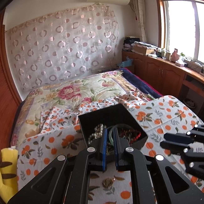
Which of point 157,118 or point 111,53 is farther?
point 111,53

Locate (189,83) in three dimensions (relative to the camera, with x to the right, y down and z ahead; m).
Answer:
(1.082, -0.256, 0.827)

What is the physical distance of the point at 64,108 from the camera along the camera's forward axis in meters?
0.807

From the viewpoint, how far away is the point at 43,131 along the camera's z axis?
0.545 meters

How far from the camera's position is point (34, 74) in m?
1.559

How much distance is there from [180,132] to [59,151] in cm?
36.8

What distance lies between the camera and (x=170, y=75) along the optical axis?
109.9 centimetres

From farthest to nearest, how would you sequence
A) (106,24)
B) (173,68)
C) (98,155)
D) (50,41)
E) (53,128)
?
(106,24) > (50,41) > (173,68) > (53,128) > (98,155)

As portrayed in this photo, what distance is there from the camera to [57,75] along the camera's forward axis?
5.863 feet

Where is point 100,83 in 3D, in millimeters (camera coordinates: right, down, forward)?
(-20, -206, 1098)

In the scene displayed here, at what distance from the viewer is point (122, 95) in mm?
828

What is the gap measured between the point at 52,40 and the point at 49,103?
133.5 centimetres

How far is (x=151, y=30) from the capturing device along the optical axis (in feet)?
4.596

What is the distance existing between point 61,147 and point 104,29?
2103 millimetres

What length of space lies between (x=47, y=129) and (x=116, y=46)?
6.697ft

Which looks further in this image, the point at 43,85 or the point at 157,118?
the point at 43,85

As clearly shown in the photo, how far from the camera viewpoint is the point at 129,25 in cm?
165.1
